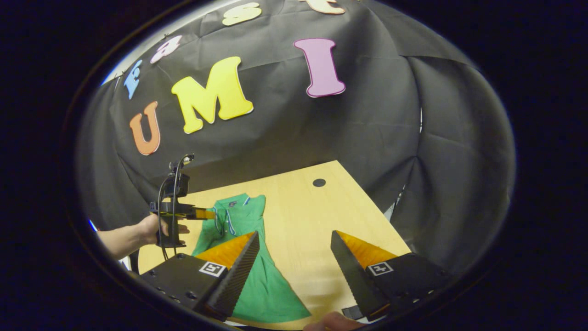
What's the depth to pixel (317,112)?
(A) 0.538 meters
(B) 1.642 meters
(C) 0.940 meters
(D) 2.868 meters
(A) 0.538 meters
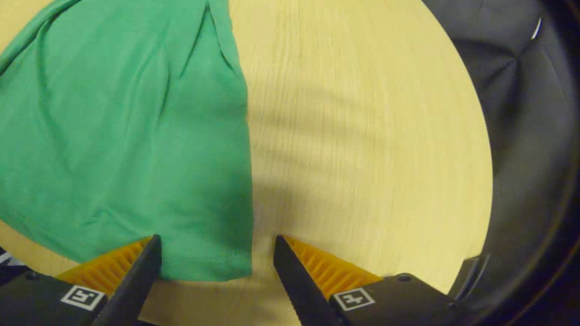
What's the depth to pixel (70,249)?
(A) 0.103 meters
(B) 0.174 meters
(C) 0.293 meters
(A) 0.103 meters
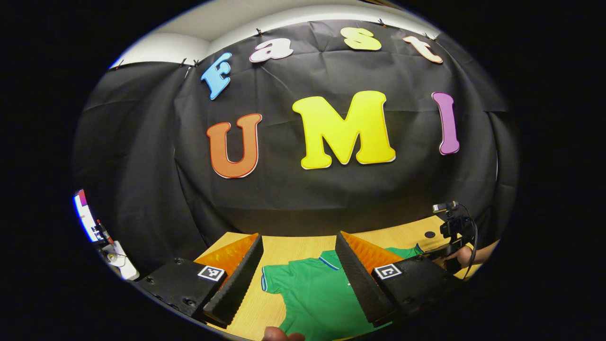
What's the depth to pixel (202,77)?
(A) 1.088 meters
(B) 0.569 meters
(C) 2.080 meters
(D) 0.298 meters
(B) 0.569 meters
